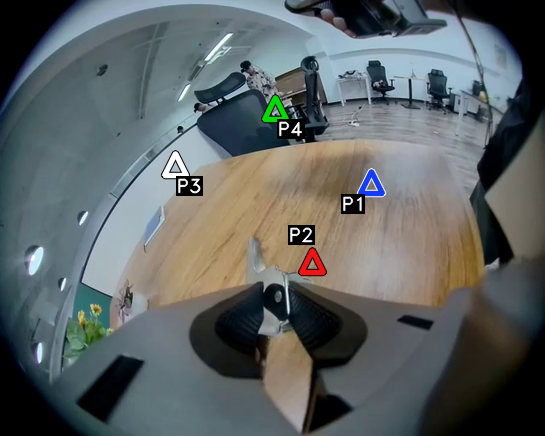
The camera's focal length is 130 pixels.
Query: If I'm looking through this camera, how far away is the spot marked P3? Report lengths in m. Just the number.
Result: 0.583
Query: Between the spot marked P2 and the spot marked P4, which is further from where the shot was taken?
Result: spot marked P4
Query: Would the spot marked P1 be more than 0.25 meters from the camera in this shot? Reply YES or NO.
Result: NO
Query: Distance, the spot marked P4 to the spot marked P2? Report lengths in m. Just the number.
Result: 1.825
